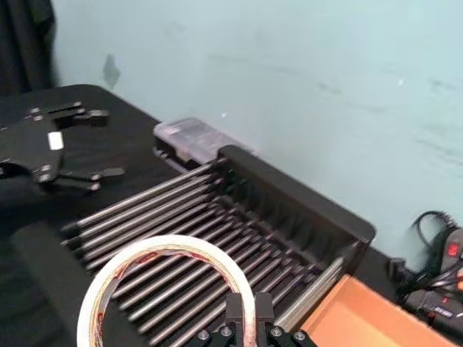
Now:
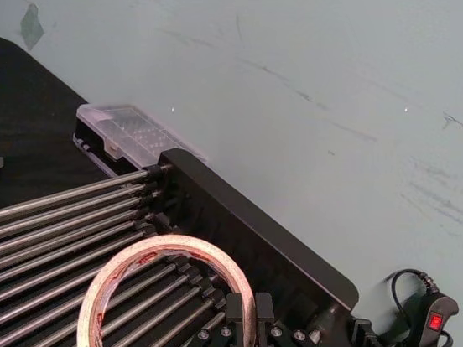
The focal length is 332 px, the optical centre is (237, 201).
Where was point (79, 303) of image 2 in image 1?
[177, 259]
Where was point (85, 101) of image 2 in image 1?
[159, 121]
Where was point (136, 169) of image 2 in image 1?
[201, 165]
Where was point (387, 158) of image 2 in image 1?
[394, 123]
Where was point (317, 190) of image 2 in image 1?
[345, 159]
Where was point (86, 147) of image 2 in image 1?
[165, 155]
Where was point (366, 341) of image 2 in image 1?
[399, 275]
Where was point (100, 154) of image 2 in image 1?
[175, 159]
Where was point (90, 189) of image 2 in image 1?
[173, 182]
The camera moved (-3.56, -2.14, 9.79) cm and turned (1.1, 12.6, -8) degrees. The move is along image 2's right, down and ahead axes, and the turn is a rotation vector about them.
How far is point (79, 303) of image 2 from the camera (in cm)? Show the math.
Same point in image 1: (177, 259)
Lens distortion: small
With the camera's turn undone = (177, 259) rotated by (-1.1, -12.6, 8) degrees = (88, 255)
Disparity in y = 255 - 303 = -48 px
Pixels from centre = 255 - 201 = 54 px
Depth = (focal length * move down - pixels from centre * move ahead) / disparity = (332 * (-2.14) - 54 * 9.79) / (-48) = (-710.48 - 528.66) / (-48) = -1239.14 / (-48) = 25.8 cm
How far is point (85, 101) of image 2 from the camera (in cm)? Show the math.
Same point in image 1: (159, 121)
Lens distortion: small
With the camera's turn undone = (159, 121) rotated by (-1.1, -12.6, 8) degrees = (90, 106)
Disparity in x = 90 - 85 = 5 px, too small to triangulate
Depth by eye: about 54.6 cm
